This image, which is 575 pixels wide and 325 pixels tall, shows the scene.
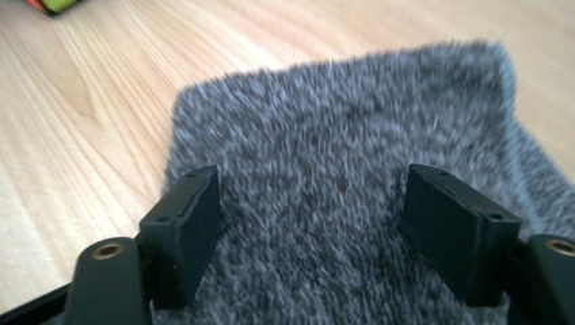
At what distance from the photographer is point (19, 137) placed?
0.130 metres

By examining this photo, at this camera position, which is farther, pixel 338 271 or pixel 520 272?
pixel 338 271

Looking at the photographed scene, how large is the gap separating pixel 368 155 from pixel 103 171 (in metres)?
0.110

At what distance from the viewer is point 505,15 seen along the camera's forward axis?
0.595ft

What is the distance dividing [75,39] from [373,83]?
15.8cm

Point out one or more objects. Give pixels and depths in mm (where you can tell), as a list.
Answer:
- grey furry cloth [339,136]: 118 mm
- cube [57,4]

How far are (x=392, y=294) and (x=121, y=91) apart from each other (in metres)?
0.147

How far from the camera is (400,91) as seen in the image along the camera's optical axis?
12.5cm

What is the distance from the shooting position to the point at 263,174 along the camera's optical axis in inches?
4.35

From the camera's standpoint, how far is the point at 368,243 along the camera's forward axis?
3.99 inches

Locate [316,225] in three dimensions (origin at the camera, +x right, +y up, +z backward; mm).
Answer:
(11, -22, -104)

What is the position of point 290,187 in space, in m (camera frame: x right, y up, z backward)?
(0.002, -0.009, -0.109)

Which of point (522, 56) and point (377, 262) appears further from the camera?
point (522, 56)

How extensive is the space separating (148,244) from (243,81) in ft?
0.270

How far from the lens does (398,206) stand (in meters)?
0.093

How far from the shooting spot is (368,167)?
0.112m

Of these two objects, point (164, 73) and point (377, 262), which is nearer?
point (377, 262)

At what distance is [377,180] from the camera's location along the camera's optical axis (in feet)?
0.332
